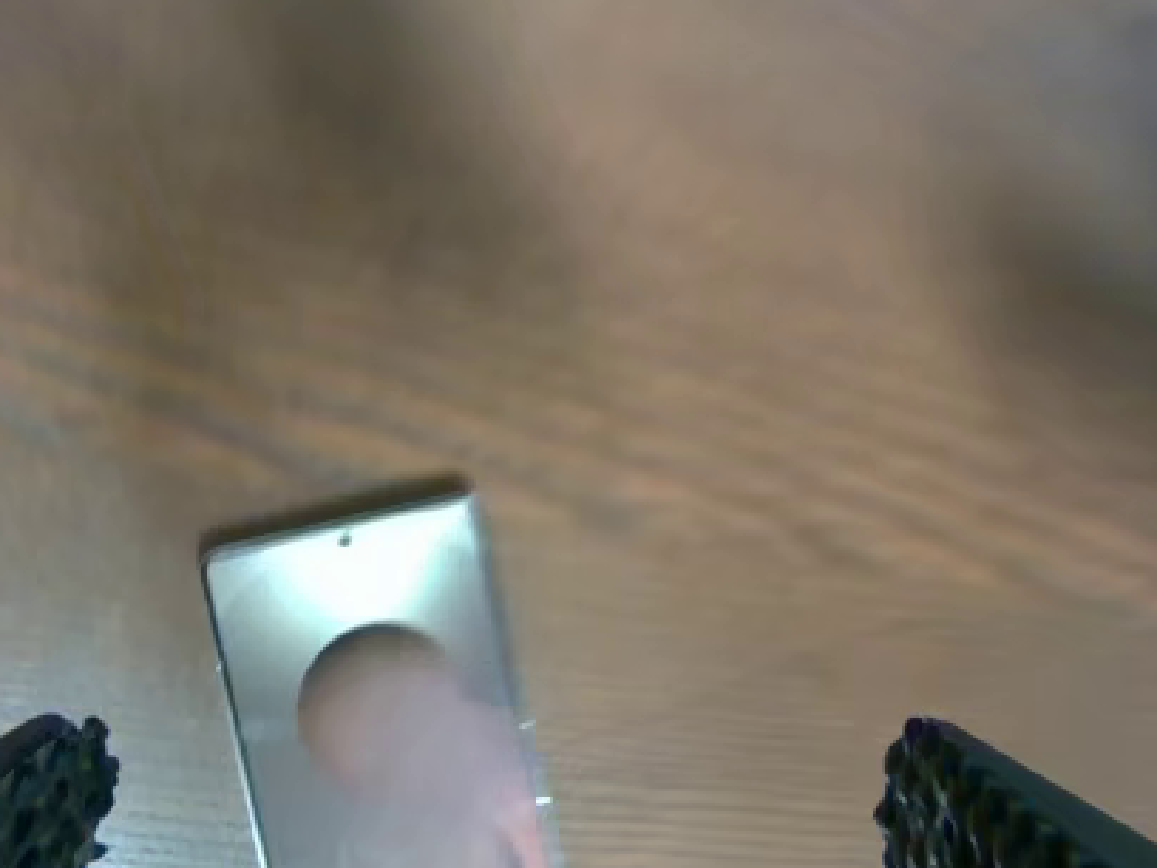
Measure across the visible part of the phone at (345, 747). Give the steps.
Real span ≈ 7.7 cm
Edges: (243, 769), (521, 711)
Span in pixels = √((521 − 243)² + (769 − 711)²) = 284 px
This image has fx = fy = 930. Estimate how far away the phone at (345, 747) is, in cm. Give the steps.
Distance from the camera = focal length × real span ÷ span in pixels = 930 × 7.7 ÷ 284 = 25.2 cm
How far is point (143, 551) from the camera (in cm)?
24.2
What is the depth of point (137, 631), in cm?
23.9
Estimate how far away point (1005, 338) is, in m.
0.351
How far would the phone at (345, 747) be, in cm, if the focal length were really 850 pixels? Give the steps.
Distance from the camera = focal length × real span ÷ span in pixels = 850 × 7.7 ÷ 284 = 23.0 cm
